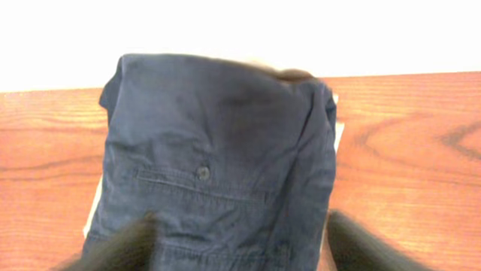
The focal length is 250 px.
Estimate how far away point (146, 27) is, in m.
0.266
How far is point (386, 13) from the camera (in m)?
0.243
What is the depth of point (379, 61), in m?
0.317
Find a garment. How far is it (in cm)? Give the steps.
Pixel: (219, 159)
Edge pixels: (104, 155), (333, 180)
Size in the image = sqrt((333 - 104)^2 + (180 - 155)^2) = 230 px
Physical size: about 24.3 cm
Distance = focal length * physical size / size in the image = 250 * 24.3 / 230 = 26.4 cm
